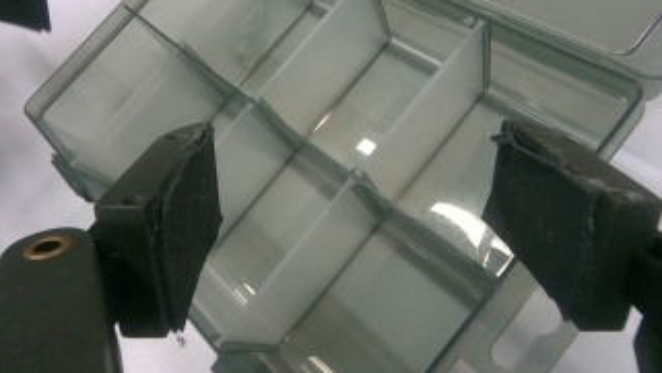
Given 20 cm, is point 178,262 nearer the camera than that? Yes.
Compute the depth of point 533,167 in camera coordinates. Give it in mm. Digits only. 85
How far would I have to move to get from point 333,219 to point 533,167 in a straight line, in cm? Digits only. 6.7
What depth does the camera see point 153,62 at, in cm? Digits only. 22.4
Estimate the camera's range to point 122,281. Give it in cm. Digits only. 6.8
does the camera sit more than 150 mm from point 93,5 Yes.
